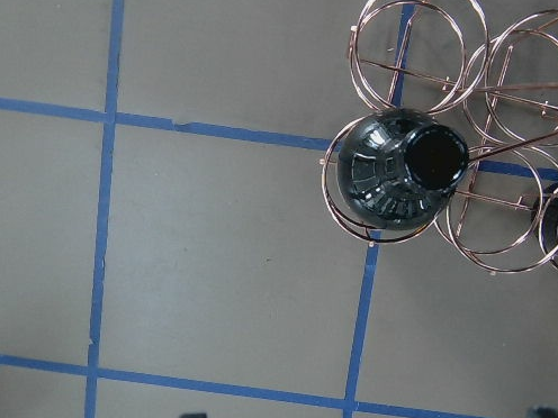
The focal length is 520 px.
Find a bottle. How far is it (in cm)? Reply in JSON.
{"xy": [402, 161], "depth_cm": 20.5}
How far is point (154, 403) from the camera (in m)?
0.50
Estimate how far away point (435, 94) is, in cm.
44.6
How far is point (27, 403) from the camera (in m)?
0.50
